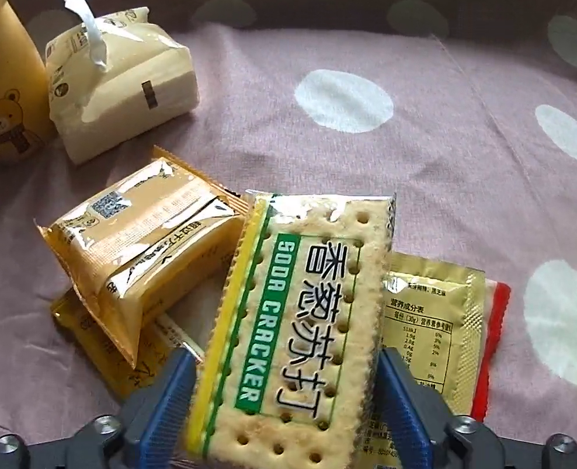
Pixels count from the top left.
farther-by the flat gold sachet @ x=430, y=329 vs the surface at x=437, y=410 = 1.8 inches
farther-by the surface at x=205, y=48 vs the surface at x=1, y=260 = 4.1 inches
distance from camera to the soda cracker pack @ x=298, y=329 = 4.2 inches
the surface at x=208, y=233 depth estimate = 5.4 inches
